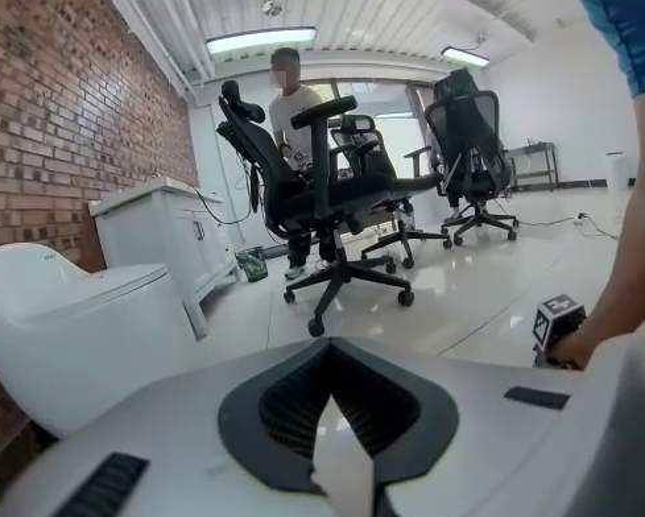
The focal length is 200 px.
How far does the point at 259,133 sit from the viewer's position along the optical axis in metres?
0.812

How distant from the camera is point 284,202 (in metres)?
0.751

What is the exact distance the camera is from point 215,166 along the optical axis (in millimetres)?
2342

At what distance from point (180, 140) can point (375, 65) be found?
10.730 ft

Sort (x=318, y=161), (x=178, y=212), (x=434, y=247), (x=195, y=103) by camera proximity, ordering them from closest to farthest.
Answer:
(x=318, y=161), (x=178, y=212), (x=434, y=247), (x=195, y=103)

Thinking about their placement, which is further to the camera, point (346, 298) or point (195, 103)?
point (195, 103)

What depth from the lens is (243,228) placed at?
2.597m

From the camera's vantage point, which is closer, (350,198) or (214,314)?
(350,198)

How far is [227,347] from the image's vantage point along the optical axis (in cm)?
79.4

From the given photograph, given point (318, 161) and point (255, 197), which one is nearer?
point (318, 161)

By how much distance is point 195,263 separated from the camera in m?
1.016

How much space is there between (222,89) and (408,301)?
1341mm

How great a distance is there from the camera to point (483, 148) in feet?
2.996

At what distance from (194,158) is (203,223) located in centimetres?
178.0

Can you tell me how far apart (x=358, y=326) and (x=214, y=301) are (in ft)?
3.840

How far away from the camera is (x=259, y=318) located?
1012mm

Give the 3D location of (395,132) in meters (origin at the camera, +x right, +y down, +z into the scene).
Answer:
(1.320, -2.253, 3.045)

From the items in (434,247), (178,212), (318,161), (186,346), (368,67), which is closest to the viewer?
(186,346)

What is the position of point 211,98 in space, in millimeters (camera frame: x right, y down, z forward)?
(-1608, -2253, 2091)

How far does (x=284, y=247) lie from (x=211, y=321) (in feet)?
5.619

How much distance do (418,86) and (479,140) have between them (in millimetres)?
3492

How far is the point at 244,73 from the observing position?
2049 mm

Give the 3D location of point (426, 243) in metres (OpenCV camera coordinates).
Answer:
(0.869, -0.115, 1.546)
